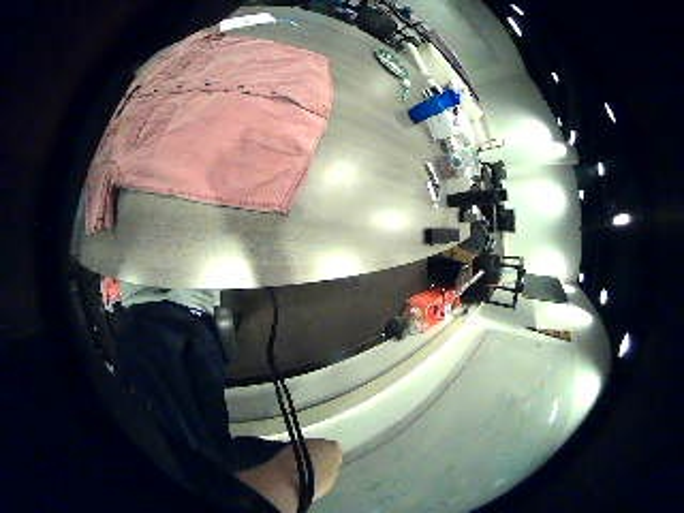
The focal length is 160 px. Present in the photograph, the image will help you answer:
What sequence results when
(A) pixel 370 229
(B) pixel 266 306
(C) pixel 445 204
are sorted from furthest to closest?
(B) pixel 266 306
(C) pixel 445 204
(A) pixel 370 229

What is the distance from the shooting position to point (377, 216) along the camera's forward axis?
18.86 inches

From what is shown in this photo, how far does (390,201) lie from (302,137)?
1.027ft

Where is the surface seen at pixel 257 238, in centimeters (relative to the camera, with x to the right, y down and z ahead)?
(-18.3, 0.9, 32.0)

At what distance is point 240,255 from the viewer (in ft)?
1.00

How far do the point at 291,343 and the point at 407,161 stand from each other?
1.52 meters

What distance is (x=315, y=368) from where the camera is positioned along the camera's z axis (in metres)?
1.24

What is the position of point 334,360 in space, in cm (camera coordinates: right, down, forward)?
(-10.5, 124.1, 136.4)

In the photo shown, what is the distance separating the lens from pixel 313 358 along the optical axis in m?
1.27

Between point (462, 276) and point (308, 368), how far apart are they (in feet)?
5.91

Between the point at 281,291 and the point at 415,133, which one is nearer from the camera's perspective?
the point at 415,133

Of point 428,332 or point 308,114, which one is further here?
point 428,332

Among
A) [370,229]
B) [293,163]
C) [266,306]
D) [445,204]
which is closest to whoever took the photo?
[293,163]

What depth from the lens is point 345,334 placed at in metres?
1.44

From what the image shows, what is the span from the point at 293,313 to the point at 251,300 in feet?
1.17

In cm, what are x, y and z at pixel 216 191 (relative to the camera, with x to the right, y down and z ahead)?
(-24.5, -8.1, 25.9)

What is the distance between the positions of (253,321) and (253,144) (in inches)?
52.20

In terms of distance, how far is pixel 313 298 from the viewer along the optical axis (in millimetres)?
1307

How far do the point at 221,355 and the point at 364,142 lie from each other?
840 millimetres

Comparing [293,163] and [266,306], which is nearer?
[293,163]

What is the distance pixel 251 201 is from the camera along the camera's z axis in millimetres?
297

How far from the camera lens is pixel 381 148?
1.571 ft

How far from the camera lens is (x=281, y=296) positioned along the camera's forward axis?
3.893 feet
